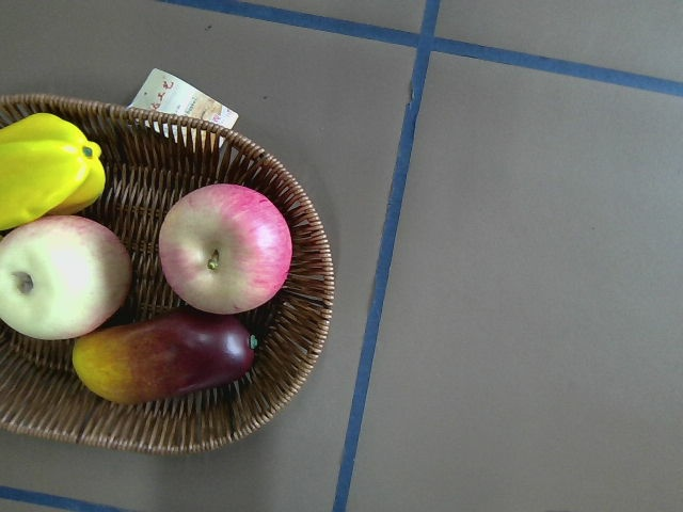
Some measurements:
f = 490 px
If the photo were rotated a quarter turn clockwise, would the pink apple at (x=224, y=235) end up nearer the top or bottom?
top
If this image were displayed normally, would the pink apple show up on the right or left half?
left
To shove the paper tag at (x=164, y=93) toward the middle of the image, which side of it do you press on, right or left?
left
